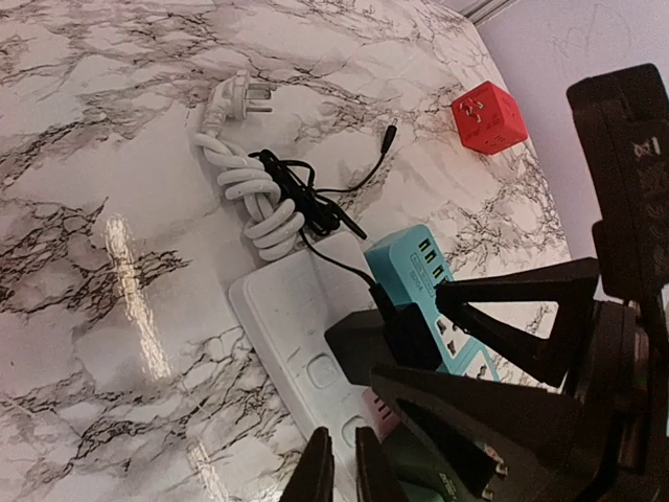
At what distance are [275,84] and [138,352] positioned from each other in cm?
20.3

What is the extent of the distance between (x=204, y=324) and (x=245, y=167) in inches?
3.49

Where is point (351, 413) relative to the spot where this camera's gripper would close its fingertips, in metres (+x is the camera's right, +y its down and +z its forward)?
(0.005, 0.032, 0.089)

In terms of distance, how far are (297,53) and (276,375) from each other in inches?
9.61

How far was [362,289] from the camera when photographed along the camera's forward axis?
203 millimetres

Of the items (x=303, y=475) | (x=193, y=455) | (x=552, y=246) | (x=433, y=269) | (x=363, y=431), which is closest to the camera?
(x=303, y=475)

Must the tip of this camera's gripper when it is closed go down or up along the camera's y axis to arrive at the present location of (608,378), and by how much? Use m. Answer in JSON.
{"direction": "up", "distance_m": 0.018}

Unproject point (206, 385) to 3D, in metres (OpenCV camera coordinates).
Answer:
(-0.072, 0.068, 0.170)

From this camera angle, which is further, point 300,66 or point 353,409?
point 300,66

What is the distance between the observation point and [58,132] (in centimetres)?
14.6

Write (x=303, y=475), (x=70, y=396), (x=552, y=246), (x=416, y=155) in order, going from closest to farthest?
(x=303, y=475) → (x=70, y=396) → (x=416, y=155) → (x=552, y=246)

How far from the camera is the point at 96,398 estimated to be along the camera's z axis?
0.136 m

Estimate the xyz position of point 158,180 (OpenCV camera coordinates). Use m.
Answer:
(-0.103, -0.044, 0.178)

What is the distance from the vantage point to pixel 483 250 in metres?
0.343

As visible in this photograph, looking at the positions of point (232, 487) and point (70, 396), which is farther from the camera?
point (232, 487)

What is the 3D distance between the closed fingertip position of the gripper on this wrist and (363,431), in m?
0.009

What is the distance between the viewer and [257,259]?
0.668 ft

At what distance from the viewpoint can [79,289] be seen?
0.470 ft

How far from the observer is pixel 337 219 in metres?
0.221

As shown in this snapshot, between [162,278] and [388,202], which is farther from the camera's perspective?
[388,202]

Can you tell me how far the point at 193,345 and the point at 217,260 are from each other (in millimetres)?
49

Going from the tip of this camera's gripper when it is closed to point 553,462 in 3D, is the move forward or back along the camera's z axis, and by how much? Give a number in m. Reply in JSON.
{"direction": "back", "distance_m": 0.030}

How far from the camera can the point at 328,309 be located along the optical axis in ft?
0.616

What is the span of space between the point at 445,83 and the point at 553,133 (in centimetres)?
26.0

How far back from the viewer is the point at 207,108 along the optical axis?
19.4 centimetres

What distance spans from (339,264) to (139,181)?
0.123m

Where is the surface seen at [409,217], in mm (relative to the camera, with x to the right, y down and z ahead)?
(56, -34, 286)
